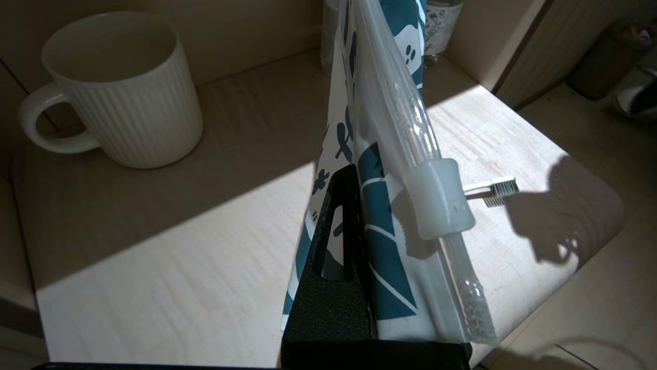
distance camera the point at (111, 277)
Depth: 23.4 cm.
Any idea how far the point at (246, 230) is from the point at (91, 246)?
About 11.0 cm.
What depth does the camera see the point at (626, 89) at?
It's about 156.8 cm away.
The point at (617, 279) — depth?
The depth is 104.8 cm.
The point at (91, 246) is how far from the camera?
24.5 cm.
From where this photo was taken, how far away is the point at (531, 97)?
I'd estimate 146.2 cm.
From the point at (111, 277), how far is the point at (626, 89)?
About 209.2 cm, straight-line.
